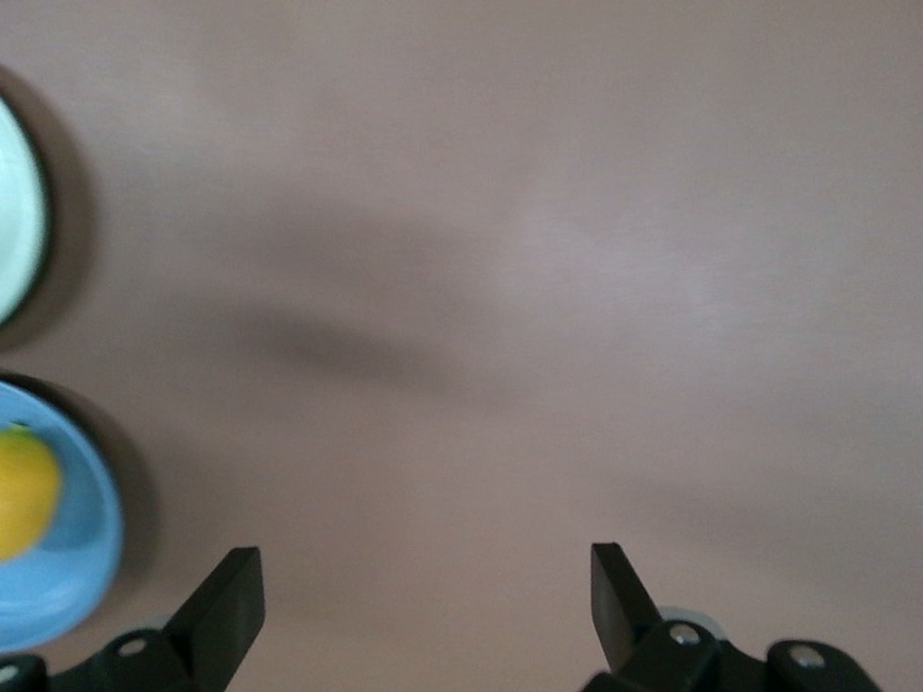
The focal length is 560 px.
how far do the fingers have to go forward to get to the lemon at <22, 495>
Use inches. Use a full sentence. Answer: The fingertips would draw even with the lemon at <22, 495> after a forward move of 6.7 in.
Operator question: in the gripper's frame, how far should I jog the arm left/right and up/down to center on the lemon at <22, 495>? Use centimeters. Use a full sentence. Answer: Aligning the claw with the lemon at <22, 495> in the gripper's own frame takes 25.6 cm to the left and 4.9 cm down.
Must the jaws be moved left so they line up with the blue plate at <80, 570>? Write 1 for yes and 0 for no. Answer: 1
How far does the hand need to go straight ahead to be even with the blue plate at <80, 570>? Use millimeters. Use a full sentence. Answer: The forward distance from the fingertips along the approach axis to the blue plate at <80, 570> is 212 mm.
